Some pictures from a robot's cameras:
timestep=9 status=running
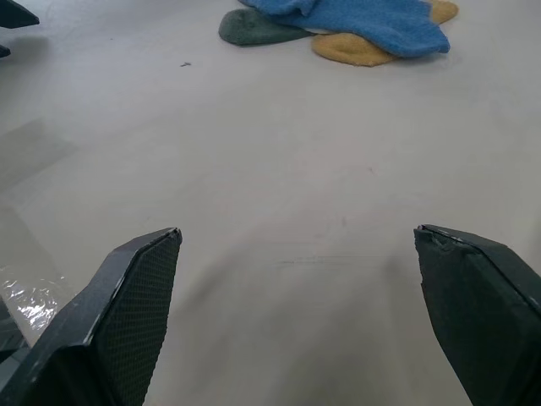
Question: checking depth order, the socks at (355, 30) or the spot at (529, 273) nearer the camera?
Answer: spot at (529, 273)

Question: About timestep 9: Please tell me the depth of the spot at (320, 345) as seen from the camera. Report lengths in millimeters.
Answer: 115

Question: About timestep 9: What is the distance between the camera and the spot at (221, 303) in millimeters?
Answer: 129

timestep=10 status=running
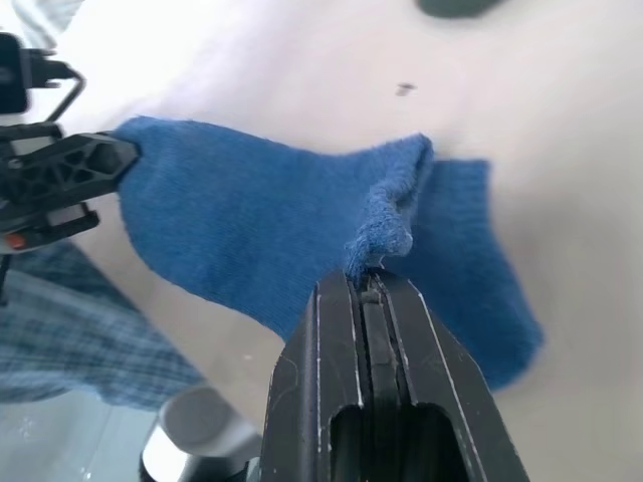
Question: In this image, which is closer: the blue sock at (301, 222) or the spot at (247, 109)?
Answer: blue sock at (301, 222)

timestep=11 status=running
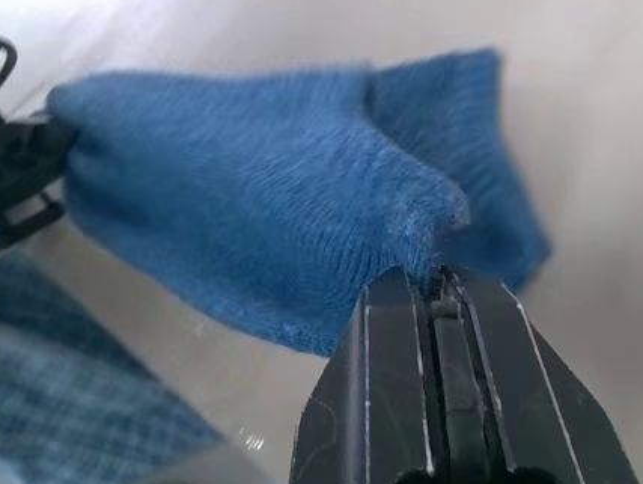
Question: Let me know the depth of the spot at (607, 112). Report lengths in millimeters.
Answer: 152

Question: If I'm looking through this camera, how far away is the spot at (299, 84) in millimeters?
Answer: 166

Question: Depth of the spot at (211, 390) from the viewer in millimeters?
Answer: 195

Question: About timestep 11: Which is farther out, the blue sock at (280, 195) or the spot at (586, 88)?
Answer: spot at (586, 88)

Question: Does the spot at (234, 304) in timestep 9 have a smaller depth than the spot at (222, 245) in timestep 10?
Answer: yes

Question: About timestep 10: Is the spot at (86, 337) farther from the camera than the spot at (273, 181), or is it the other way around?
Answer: spot at (86, 337)

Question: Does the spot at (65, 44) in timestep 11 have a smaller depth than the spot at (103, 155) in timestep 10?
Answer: no

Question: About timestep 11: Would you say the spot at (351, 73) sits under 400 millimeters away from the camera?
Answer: yes

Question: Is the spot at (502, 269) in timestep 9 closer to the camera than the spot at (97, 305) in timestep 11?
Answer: yes

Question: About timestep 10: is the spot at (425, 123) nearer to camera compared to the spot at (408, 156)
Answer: no

